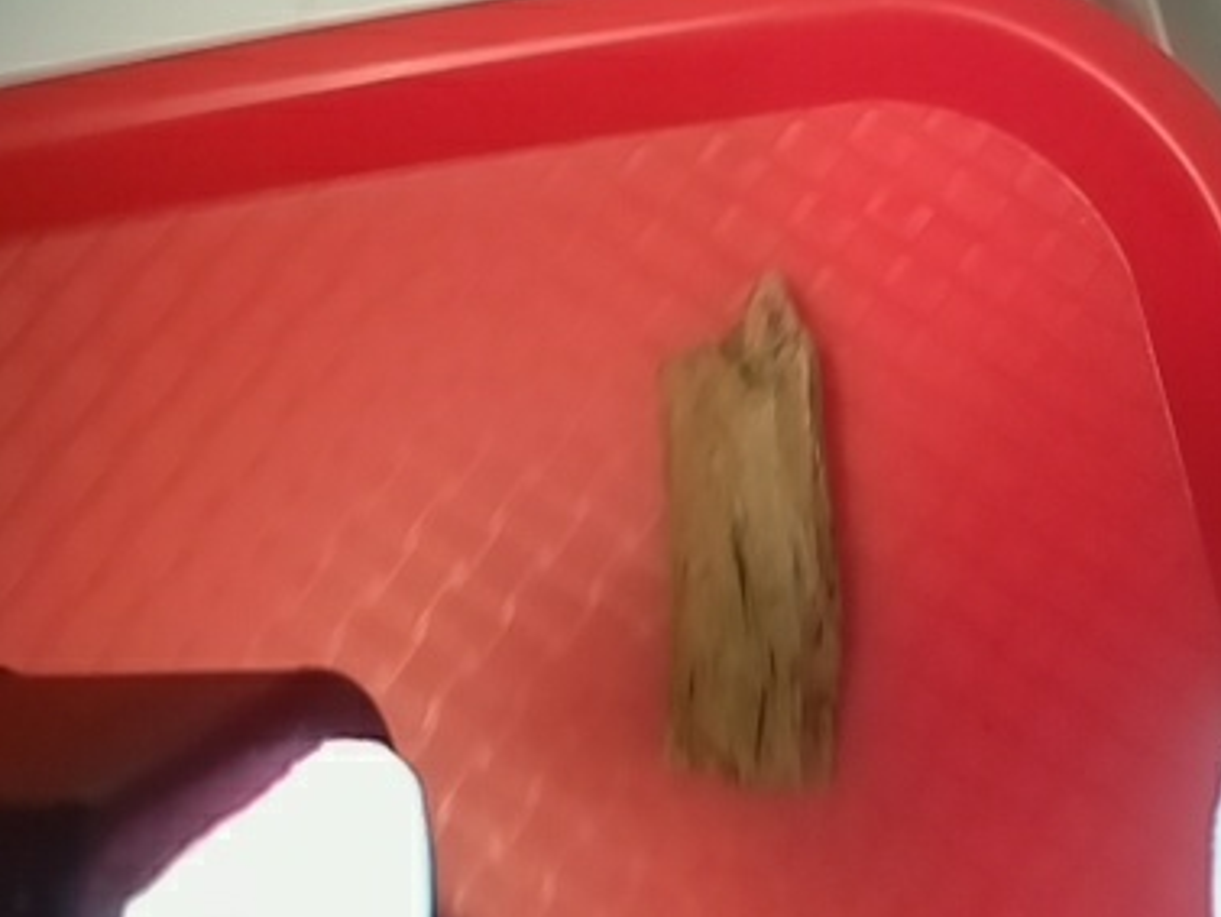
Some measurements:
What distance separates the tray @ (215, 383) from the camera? approximately 147 mm
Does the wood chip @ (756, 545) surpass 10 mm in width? yep
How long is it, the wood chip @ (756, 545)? approximately 62 mm
